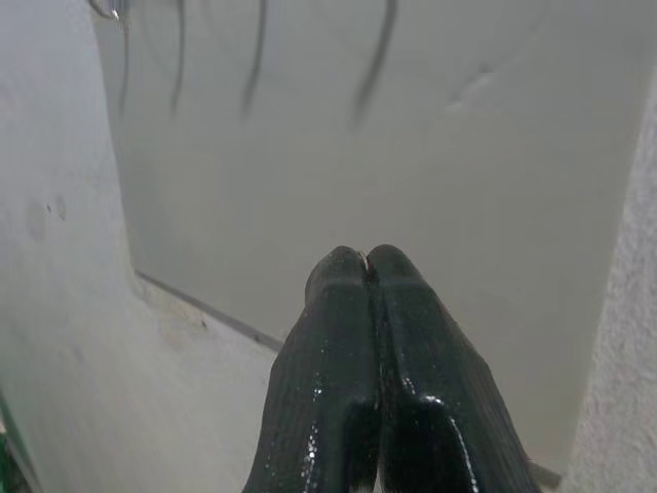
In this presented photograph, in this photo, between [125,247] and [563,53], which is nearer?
[563,53]

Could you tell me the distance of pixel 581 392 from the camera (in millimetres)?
120

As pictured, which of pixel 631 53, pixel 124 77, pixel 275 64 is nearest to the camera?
pixel 631 53

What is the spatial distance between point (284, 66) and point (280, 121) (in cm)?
2.1

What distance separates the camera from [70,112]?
31.3cm

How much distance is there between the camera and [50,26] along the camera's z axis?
298mm

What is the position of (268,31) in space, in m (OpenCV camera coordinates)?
(-0.023, -0.081, 0.159)

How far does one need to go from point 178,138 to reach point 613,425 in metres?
0.22

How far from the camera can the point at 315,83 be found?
0.492 feet

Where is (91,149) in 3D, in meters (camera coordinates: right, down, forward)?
(-0.172, -0.068, 0.303)

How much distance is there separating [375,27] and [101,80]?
209 mm

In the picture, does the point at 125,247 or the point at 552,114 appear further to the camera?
the point at 125,247

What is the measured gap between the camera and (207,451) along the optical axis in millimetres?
301

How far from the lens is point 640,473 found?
11.7 cm

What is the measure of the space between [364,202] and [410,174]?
0.02m

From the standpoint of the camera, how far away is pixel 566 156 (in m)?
0.11

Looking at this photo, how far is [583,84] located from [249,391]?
215mm

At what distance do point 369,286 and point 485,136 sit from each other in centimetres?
6.5

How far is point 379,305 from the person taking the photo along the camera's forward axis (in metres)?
0.07

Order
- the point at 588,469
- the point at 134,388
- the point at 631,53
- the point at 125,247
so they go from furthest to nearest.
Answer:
the point at 134,388
the point at 125,247
the point at 588,469
the point at 631,53

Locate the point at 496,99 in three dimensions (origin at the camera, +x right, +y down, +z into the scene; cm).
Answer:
(4.5, -3.9, 11.2)

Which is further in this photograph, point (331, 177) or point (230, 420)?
point (230, 420)

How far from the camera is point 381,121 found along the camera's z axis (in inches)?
5.37
